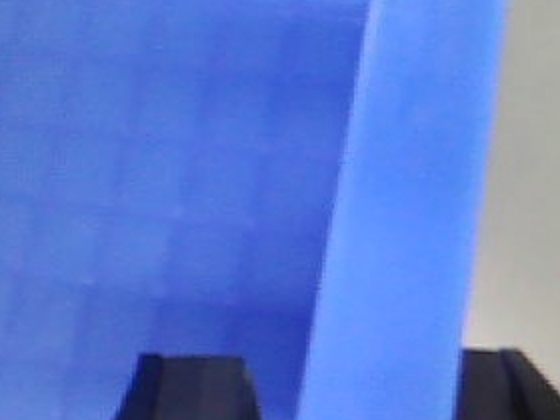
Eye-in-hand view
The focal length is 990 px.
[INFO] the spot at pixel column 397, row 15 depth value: 12.3cm
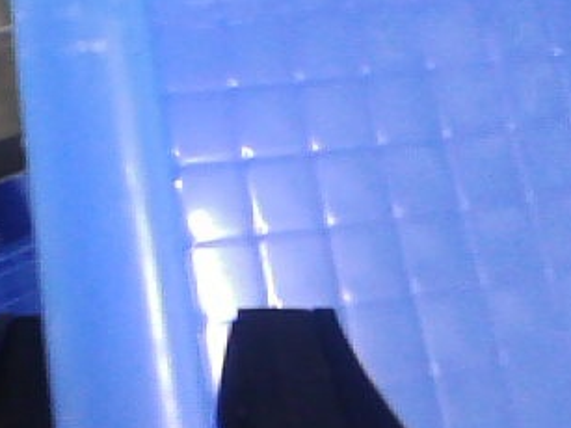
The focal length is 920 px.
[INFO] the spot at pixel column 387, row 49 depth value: 28.8cm
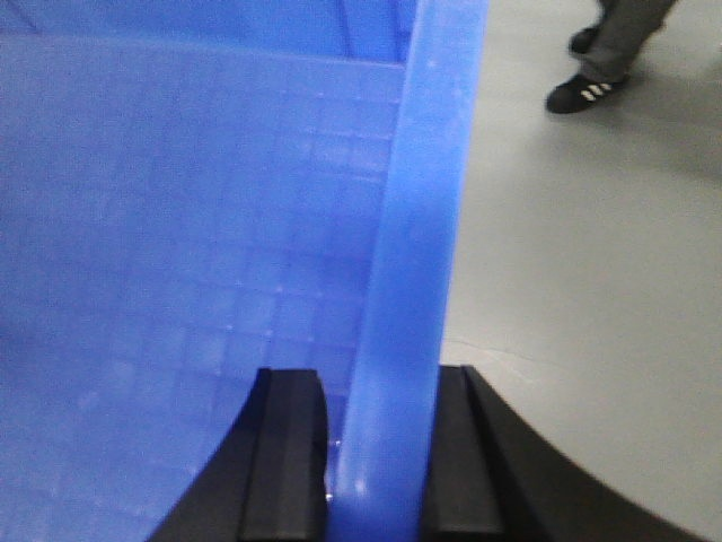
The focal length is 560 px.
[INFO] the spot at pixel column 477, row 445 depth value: 9.1cm
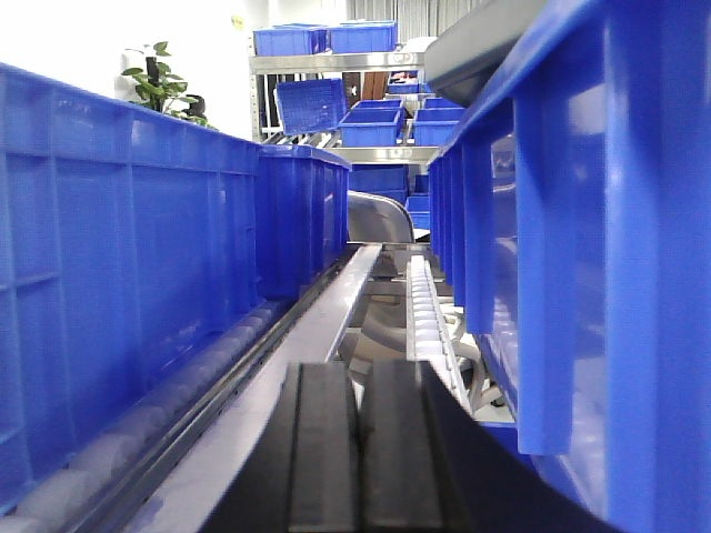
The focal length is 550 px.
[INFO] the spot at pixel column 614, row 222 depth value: 12.4cm
